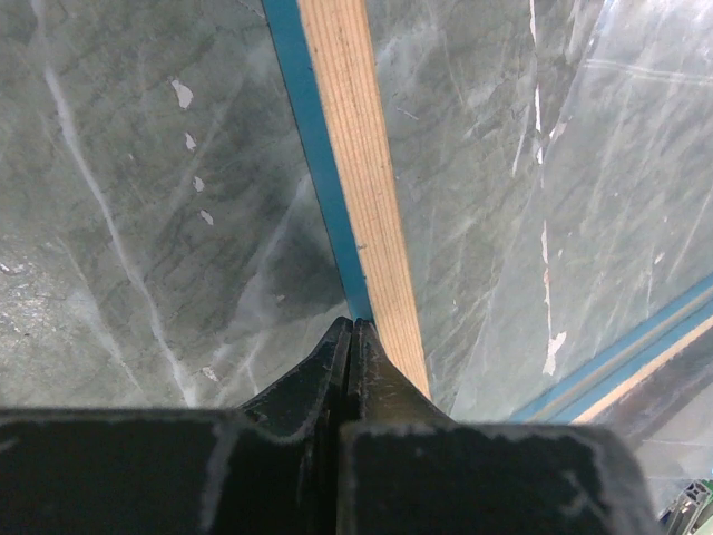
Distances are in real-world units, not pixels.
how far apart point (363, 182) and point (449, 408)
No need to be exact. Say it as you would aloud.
One hundred forty-nine millimetres
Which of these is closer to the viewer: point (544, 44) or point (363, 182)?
Point (363, 182)
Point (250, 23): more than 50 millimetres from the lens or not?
Yes
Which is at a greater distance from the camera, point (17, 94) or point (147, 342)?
Point (147, 342)
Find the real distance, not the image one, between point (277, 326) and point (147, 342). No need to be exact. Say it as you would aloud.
Thirty-eight millimetres
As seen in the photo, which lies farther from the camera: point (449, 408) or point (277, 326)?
Point (449, 408)
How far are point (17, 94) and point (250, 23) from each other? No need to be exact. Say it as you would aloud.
Forty-seven millimetres
